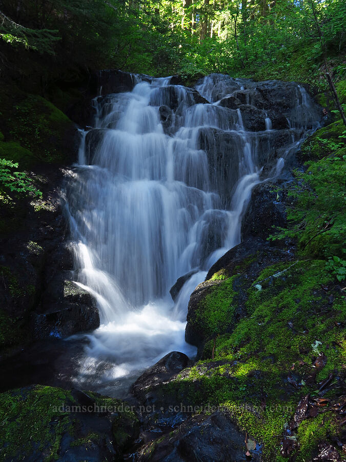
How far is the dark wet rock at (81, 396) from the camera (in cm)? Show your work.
Endpoints: (72, 389), (92, 405)
True span ≈ 27.0 cm
Span in pixels = sqrt((92 - 72)^2 + (405 - 389)^2) = 26 px
Focal length ≈ 270 px
Distance from the camera = focal length * true span / span in pixels = 270 * 27.0 / 26 = 280.4 cm
